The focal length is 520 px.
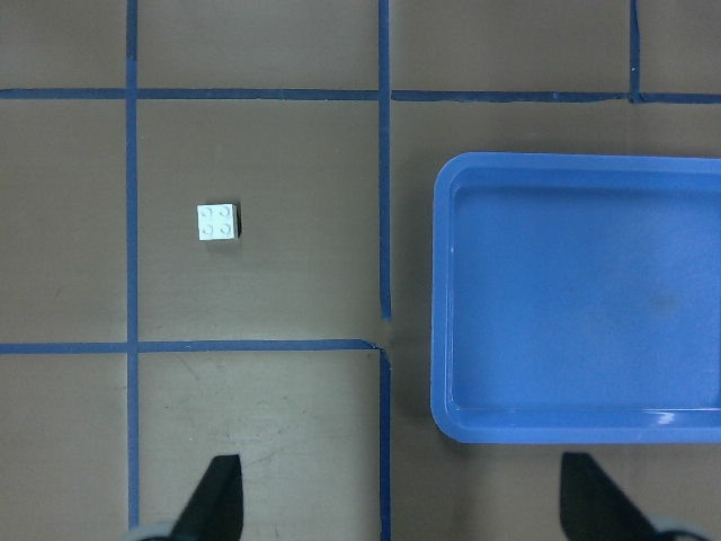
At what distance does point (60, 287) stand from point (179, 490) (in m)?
0.223

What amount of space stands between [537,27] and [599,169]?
155mm

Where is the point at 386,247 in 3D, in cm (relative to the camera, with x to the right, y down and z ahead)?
(2.3, -2.4, 50.4)

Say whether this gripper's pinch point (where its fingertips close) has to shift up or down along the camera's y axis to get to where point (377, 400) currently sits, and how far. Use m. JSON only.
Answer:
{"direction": "down", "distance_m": 0.066}

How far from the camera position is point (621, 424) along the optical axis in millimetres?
485

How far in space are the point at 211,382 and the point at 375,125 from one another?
0.958 feet

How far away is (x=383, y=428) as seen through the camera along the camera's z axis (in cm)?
50.4

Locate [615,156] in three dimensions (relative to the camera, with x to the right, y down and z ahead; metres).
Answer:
(0.230, -0.106, 0.475)

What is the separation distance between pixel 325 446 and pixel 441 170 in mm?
282

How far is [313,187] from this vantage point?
501mm

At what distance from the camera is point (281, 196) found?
0.500m

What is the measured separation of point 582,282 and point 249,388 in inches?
13.31

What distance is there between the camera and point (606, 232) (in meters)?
0.509

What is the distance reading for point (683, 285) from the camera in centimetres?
51.2

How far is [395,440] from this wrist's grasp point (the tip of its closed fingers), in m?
0.360

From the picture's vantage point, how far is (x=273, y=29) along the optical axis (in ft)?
1.637

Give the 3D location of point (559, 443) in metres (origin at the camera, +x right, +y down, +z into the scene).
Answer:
(0.177, 0.155, 0.473)

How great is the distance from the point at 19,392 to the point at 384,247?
372mm

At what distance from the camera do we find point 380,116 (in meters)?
0.503

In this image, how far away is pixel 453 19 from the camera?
0.505 meters

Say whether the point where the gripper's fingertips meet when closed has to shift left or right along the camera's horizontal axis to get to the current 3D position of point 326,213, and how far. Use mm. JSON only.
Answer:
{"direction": "left", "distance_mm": 48}

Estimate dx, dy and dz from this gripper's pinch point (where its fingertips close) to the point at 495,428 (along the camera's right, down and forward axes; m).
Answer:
(0.106, 0.083, 0.311)
